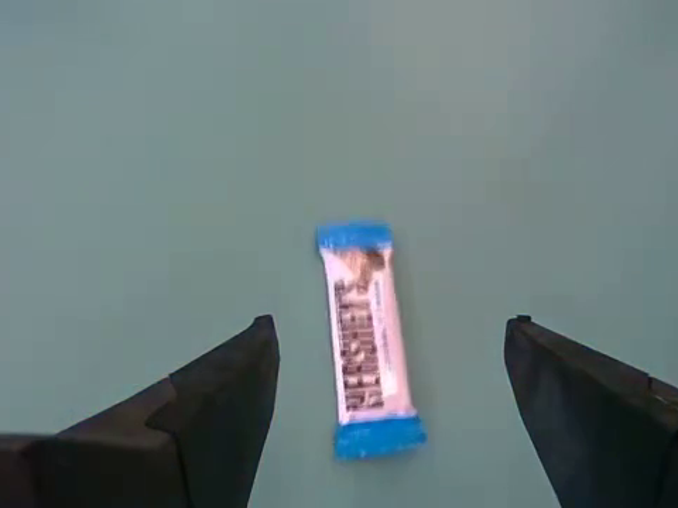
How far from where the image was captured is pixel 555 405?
83 mm

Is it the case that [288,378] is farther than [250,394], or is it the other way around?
[288,378]

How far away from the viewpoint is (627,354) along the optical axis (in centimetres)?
19.5

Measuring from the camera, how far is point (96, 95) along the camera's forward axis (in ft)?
0.71

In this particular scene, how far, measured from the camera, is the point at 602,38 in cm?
28.5

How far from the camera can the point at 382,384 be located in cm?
17.4

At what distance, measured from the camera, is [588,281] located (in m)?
0.21

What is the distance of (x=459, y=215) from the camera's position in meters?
0.21

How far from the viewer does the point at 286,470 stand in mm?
161

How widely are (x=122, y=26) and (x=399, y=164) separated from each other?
160 mm

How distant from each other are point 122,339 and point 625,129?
0.28 metres

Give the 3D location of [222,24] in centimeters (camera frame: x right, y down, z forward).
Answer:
(-6.2, -12.3, 24.7)

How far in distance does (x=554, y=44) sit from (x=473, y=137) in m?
0.10

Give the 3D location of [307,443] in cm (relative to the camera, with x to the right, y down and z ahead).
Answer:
(-1.1, 6.9, 16.6)

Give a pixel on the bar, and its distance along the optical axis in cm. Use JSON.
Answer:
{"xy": [366, 339], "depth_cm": 18.1}

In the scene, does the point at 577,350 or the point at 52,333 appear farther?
the point at 52,333

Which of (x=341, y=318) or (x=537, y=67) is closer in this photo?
(x=341, y=318)

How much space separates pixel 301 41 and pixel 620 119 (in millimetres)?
186
